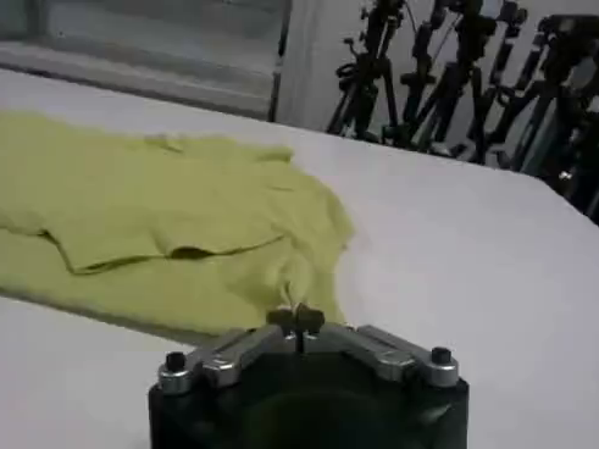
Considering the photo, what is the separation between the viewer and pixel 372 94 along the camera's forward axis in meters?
1.10

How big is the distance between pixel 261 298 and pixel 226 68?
127.4 centimetres

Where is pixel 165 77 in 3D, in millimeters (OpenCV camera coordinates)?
(-393, -429, 1172)

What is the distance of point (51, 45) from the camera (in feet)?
4.26

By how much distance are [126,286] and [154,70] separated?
1.13 m

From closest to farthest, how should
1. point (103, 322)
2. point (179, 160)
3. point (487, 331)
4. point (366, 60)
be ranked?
1. point (103, 322)
2. point (487, 331)
3. point (179, 160)
4. point (366, 60)

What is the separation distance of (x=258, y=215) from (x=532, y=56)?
1.34 metres

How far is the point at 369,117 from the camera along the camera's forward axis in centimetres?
113.1

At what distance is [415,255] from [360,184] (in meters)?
0.16

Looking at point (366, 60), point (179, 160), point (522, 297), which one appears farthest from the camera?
point (366, 60)

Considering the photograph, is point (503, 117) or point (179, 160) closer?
point (179, 160)

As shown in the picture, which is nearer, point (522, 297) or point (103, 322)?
point (103, 322)

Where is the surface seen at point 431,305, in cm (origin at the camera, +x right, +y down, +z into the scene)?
(10.1, 6.2, 31.1)

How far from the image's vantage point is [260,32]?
54.21 inches

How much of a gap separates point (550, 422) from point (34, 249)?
35.0cm

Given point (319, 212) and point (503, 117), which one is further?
point (503, 117)

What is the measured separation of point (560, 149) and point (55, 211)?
1.27 metres

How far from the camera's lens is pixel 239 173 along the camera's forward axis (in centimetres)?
45.8

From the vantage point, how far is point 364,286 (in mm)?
318

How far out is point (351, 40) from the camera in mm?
1217

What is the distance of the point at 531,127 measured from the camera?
1.20 m

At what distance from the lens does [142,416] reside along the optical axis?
0.609ft

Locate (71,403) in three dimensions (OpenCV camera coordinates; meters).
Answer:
(-0.108, 0.084, 0.184)
